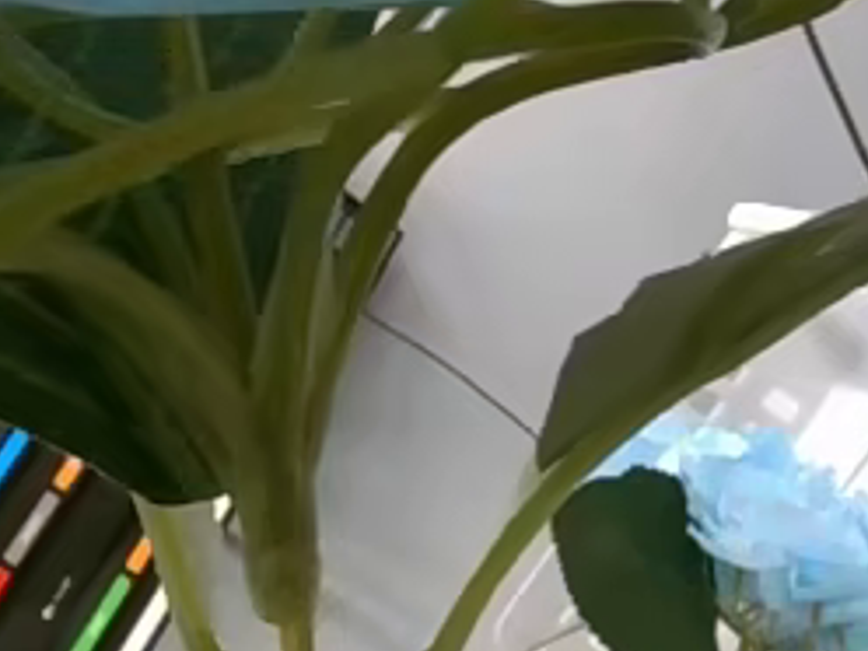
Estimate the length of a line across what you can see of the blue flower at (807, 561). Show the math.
Actual span ≈ 7.9 cm
Opposite edges: (753, 648), (850, 494)
Span in the image = √((850 − 753)² + (648 − 494)²) = 182 px
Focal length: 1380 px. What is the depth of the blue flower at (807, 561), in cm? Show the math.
Depth = focal length × actual span ÷ span in the image = 1380 × 7.9 ÷ 182 = 59.9 cm
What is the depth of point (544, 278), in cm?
235.9
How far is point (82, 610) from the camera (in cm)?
194.6
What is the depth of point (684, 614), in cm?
55.6
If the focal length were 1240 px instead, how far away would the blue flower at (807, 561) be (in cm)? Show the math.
Depth = focal length × actual span ÷ span in the image = 1240 × 7.9 ÷ 182 = 53.8 cm
